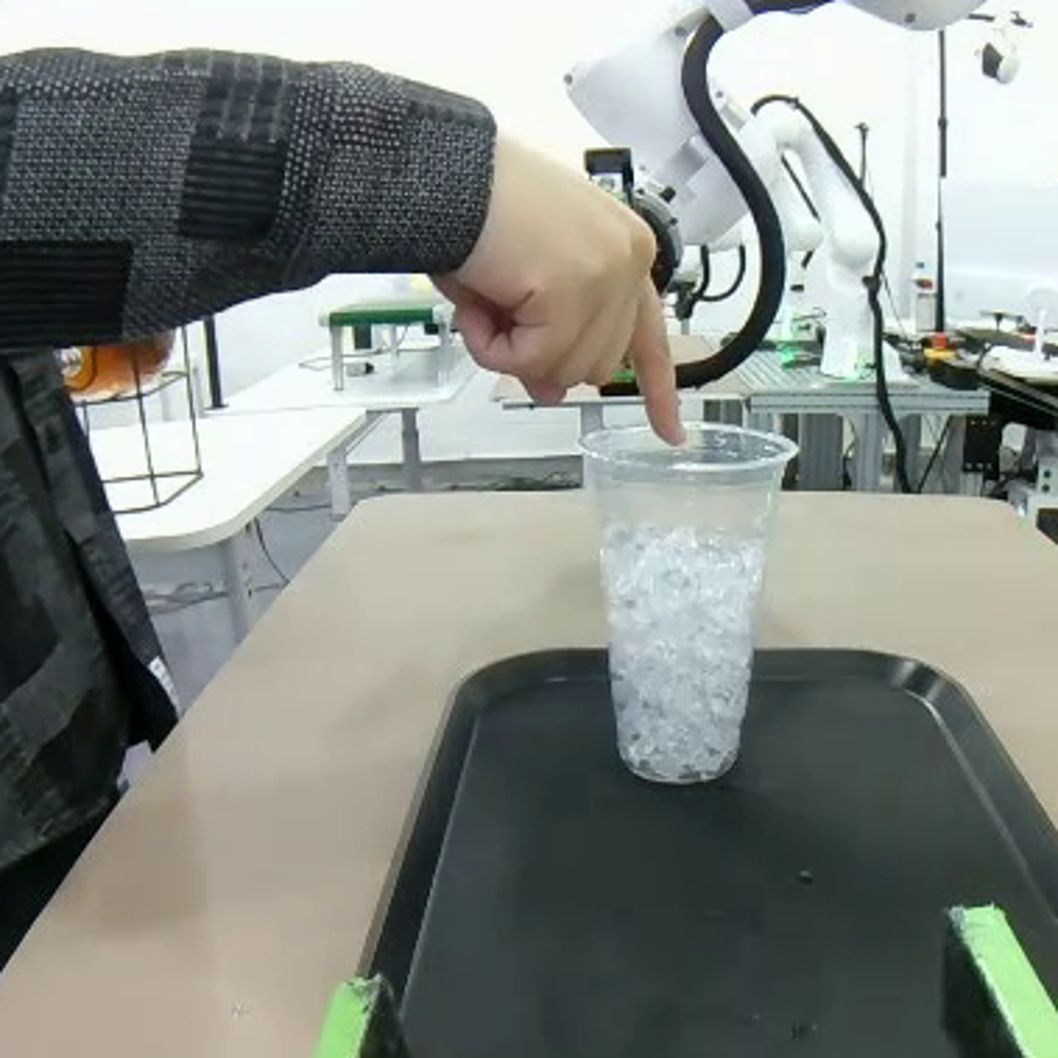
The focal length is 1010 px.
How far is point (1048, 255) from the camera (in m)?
2.258
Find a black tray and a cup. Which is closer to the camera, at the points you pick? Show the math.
Black tray: at (668, 989), depth ≈ 33.6 cm
Cup: at (685, 512), depth ≈ 39.0 cm
Compare the depths: 33.6 < 39.0
Closer to the camera: black tray
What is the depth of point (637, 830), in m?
0.424
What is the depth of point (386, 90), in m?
0.281
